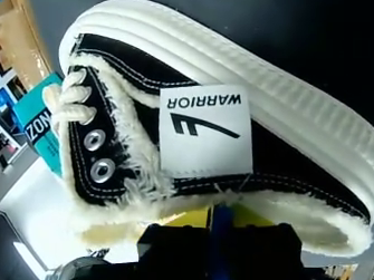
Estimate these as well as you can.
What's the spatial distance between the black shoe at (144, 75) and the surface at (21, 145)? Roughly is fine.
405 cm

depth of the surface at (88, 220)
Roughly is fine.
9 cm

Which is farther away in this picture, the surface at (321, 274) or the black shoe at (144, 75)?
the surface at (321, 274)

